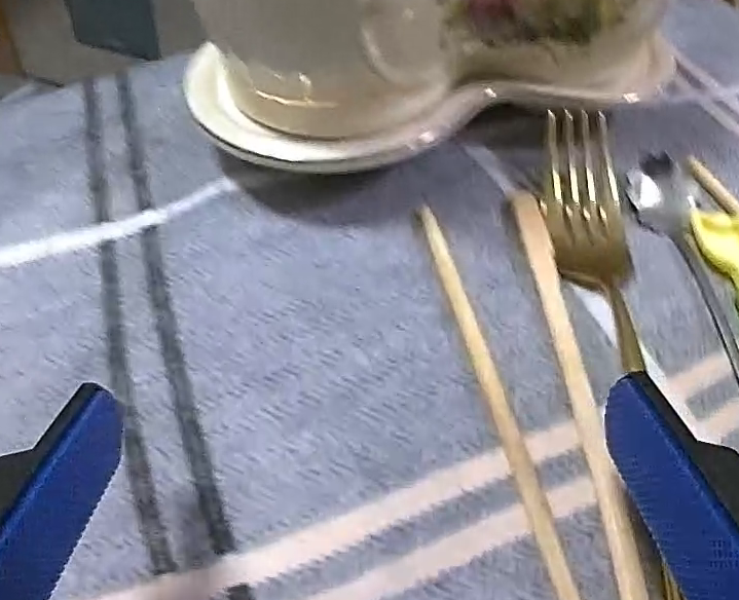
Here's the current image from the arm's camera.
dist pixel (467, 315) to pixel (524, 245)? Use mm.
33mm
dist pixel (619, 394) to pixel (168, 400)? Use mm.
105mm
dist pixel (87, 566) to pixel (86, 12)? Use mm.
865mm
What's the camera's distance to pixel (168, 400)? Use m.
0.153m
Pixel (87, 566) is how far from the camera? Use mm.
124mm
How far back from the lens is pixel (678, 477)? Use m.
0.087m
